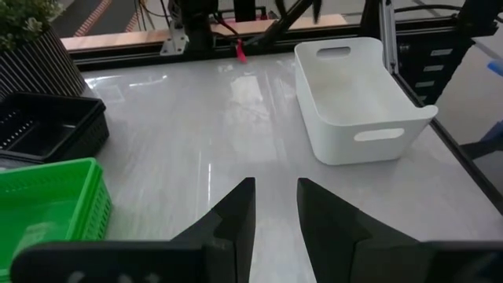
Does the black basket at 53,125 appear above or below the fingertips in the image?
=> above
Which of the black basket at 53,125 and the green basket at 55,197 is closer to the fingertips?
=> the green basket
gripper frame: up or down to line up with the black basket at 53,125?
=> down
